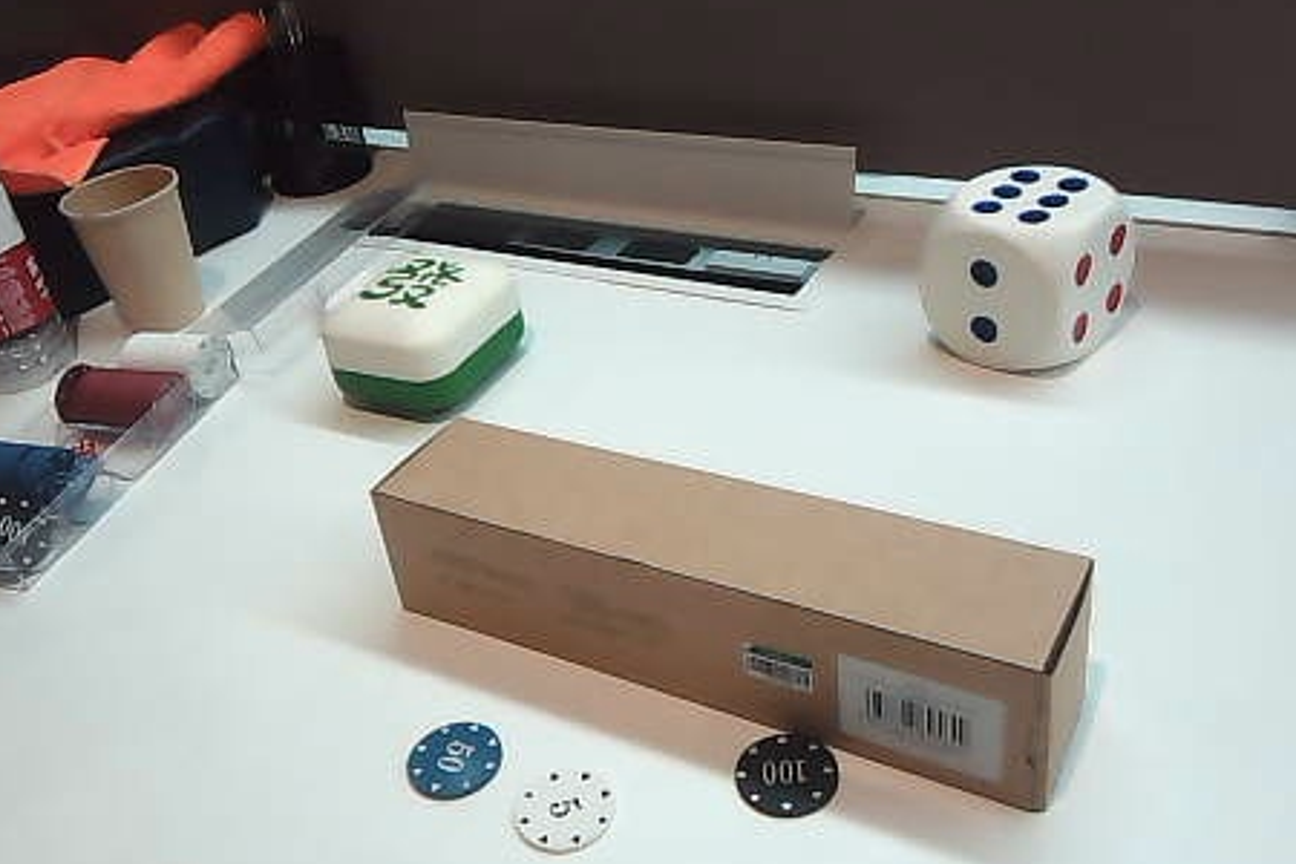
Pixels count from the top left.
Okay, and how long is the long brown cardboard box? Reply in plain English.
The true length of the long brown cardboard box, not its pixel size, is 29.5cm.
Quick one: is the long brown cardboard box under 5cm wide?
No.
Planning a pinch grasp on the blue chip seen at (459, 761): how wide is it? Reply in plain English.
The blue chip seen at (459, 761) measures 3.9cm across.
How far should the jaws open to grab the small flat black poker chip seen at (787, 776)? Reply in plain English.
To fit around the small flat black poker chip seen at (787, 776), the fingers should spread 3.8cm.
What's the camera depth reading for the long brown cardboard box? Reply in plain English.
From the viewpoint of this photo, the long brown cardboard box is 48.5cm away.
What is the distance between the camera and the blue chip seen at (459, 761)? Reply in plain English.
In camera coordinates, the blue chip seen at (459, 761) has a depth of 52.1cm.
